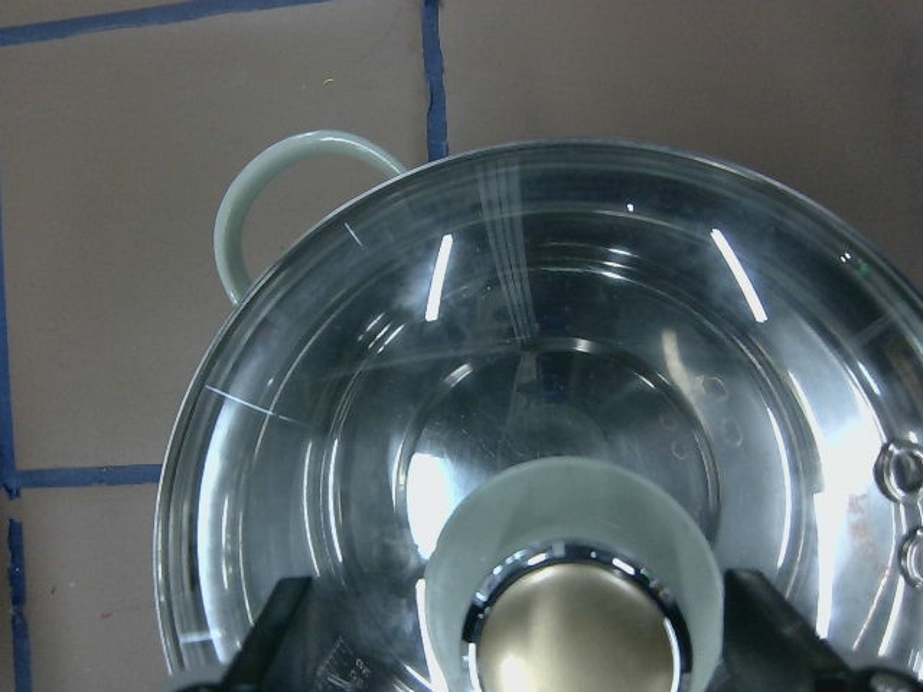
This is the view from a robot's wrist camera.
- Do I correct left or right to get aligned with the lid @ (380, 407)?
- Left
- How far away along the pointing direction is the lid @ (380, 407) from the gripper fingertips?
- 10.8cm
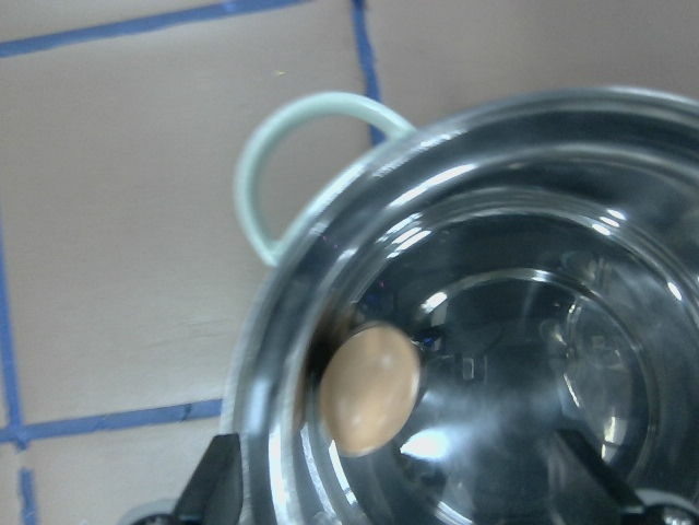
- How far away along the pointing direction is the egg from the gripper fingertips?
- 8.1cm
